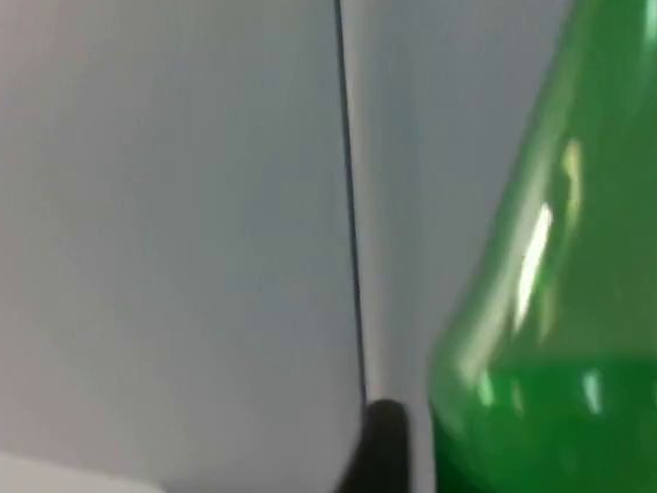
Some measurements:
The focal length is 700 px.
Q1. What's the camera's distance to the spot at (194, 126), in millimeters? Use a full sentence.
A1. The spot at (194, 126) is at a depth of 347 mm.

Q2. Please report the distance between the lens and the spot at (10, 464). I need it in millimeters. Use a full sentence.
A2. Along the camera's viewing axis, the spot at (10, 464) is 452 mm out.

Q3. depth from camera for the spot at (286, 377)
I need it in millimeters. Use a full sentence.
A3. The estimated depth of the spot at (286, 377) from the camera is 350 mm.

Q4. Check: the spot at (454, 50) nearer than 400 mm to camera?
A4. yes

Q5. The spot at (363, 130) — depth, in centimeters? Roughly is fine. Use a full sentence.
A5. The z-distance from the camera to the spot at (363, 130) is 31 cm.

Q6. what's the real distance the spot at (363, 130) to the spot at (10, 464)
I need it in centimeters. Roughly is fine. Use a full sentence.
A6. Taking depth into account, the spot at (363, 130) and the spot at (10, 464) are 32 cm apart.

